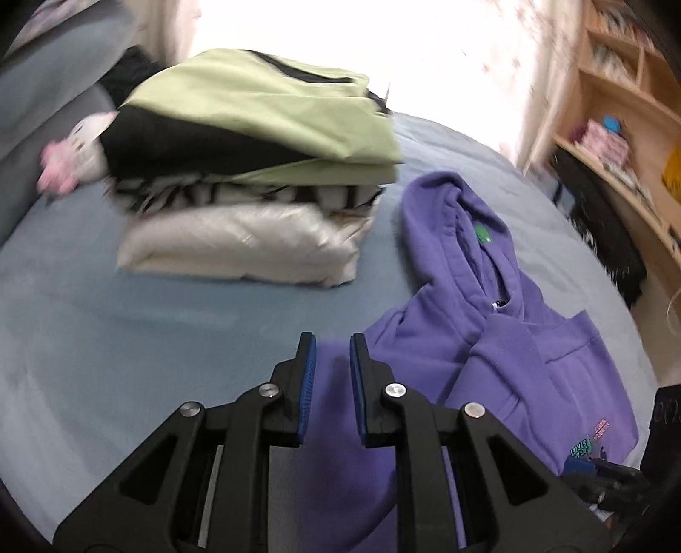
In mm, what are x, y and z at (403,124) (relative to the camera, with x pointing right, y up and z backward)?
(275, 571, -893)

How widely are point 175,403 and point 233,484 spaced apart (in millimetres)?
168

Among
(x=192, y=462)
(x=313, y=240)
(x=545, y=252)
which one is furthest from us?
(x=545, y=252)

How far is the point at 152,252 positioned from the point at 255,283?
0.119 m

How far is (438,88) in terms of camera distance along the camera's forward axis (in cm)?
104.0

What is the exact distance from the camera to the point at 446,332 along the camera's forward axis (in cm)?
21.7

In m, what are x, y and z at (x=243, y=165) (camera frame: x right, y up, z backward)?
(-0.074, 0.087, -0.196)

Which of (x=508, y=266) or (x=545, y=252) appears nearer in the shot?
(x=508, y=266)

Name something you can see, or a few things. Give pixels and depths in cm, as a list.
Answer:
- blue-grey bed cover [128, 340]: 18.2 cm

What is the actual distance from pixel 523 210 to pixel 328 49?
3.795 ft

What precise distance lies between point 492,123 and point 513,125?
136 mm

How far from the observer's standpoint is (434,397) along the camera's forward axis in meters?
0.174

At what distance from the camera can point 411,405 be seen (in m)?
0.067

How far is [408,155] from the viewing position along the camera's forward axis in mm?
644

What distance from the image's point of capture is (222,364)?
0.195 meters

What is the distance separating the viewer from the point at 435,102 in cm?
109.7

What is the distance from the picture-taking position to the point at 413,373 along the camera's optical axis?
18.5 cm
